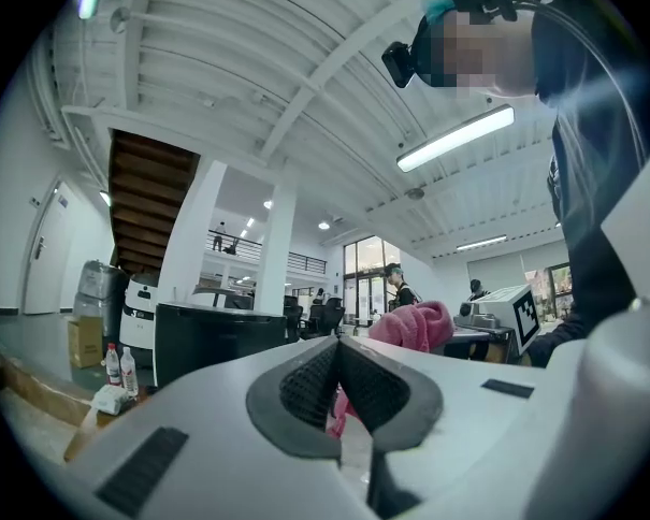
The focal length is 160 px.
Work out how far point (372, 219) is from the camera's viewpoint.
276.1 cm.
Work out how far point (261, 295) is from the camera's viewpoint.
136.3 cm.
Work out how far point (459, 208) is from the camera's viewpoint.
232.0 cm.
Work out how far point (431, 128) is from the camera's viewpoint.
115.9 cm.
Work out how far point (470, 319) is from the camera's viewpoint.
16.0 cm.
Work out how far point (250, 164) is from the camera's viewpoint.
157.3 cm.
